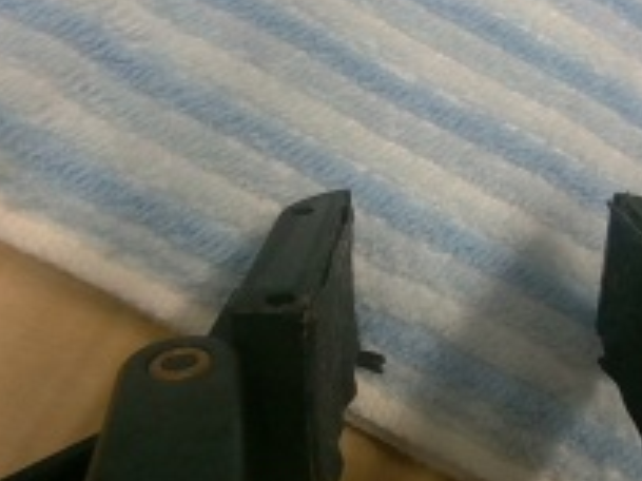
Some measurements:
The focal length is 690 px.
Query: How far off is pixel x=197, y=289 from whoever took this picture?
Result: 5.2 inches
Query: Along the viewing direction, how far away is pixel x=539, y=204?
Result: 5.5 inches
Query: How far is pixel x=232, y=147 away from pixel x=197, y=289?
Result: 1.1 inches
